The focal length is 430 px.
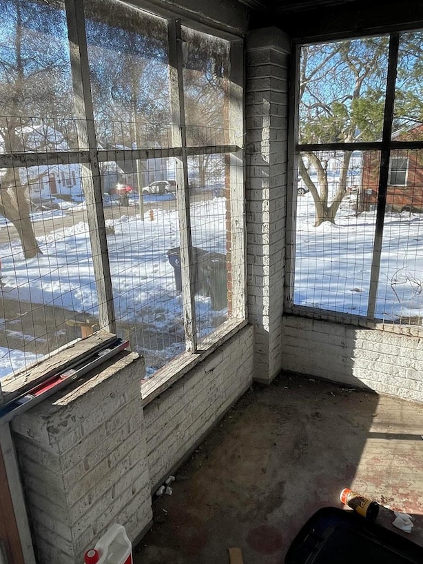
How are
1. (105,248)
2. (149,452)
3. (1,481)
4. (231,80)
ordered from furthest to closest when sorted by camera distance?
(231,80) > (149,452) > (105,248) > (1,481)

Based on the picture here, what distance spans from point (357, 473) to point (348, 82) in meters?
2.81

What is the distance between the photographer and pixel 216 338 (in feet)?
10.9

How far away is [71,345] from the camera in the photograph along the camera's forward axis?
212 cm

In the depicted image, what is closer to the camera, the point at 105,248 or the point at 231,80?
the point at 105,248

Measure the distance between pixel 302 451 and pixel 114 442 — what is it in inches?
61.0

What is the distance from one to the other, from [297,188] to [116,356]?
2.28 metres

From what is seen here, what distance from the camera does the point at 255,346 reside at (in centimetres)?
382

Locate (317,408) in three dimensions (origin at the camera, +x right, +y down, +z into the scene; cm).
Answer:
(89, 105, 357)

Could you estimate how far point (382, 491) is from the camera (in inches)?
107

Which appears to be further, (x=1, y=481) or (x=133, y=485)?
(x=133, y=485)

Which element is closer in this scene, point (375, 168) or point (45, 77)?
point (45, 77)

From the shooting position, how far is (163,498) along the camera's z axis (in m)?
2.72

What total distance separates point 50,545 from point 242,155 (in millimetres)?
2770

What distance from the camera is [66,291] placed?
2046mm

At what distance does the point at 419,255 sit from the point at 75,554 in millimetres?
2987

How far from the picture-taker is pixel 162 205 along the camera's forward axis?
2.59 meters

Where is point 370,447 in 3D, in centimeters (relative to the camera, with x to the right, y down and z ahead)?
(116, 120, 310)

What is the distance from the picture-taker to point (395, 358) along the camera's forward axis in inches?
140

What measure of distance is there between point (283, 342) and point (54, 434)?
2650 millimetres

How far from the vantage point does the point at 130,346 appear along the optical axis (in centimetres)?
250

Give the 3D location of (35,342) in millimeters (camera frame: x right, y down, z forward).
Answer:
(-800, 274, 1955)

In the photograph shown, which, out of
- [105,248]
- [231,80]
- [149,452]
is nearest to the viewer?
[105,248]
